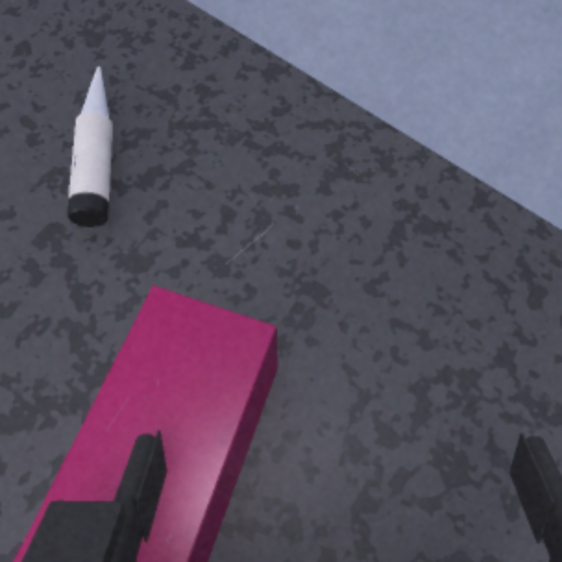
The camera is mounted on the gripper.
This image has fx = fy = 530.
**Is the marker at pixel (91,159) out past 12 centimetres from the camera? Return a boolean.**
True

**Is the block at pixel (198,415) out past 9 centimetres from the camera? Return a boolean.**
True

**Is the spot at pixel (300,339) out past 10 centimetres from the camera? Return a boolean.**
True

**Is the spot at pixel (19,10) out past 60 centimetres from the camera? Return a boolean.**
False

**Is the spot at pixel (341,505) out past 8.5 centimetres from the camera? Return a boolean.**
True

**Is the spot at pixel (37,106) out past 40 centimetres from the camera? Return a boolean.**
False

